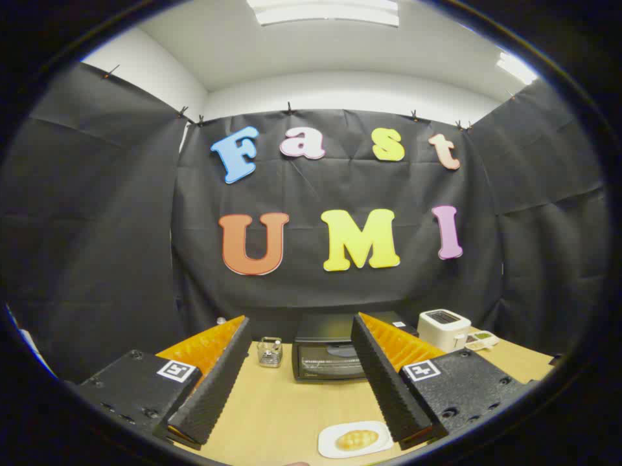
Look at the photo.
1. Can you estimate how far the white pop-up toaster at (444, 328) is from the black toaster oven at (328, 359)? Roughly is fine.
0.38 meters
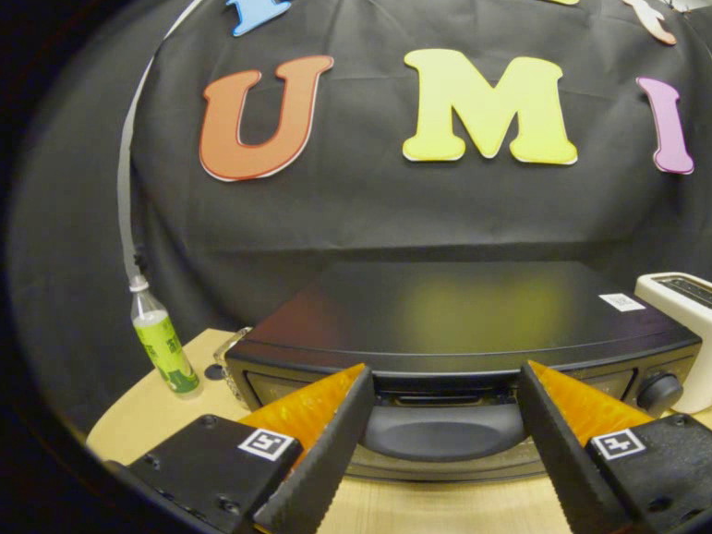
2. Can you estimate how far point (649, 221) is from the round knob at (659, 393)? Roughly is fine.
0.57 meters
